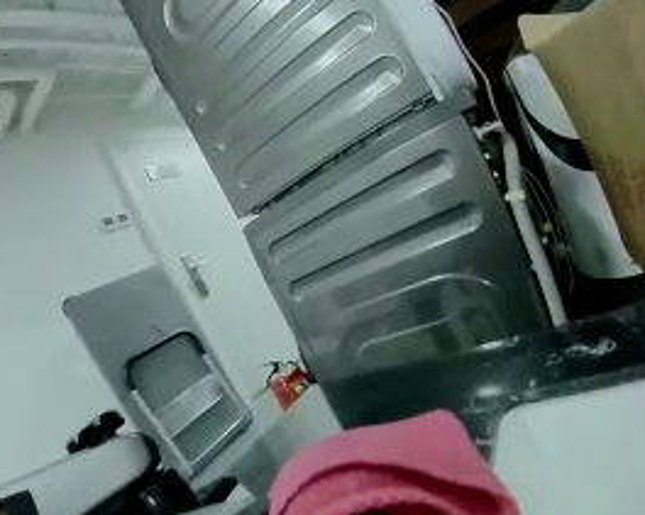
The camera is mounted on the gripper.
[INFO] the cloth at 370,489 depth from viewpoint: 0.08 m.
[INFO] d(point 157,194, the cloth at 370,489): 2.71 m.
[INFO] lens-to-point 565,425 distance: 0.22 m.
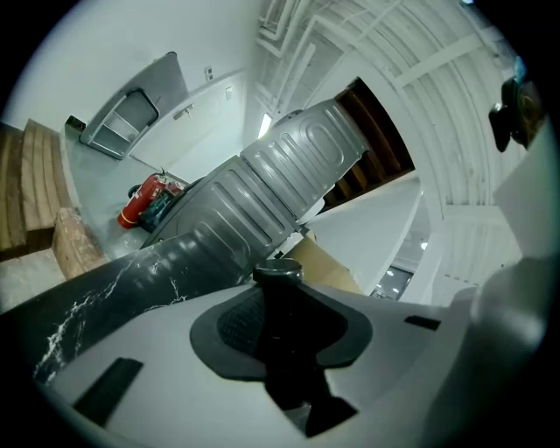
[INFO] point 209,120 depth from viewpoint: 1.86 m.
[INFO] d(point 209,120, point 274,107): 1.18 m.
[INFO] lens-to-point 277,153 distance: 0.65 m.
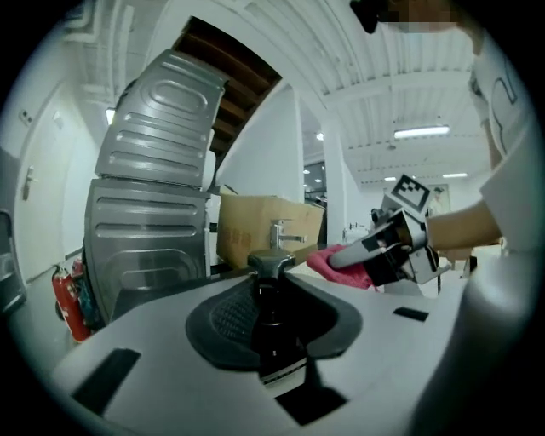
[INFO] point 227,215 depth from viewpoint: 0.76 m.
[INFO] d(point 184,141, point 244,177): 1.21 m.
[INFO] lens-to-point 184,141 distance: 0.48 m.
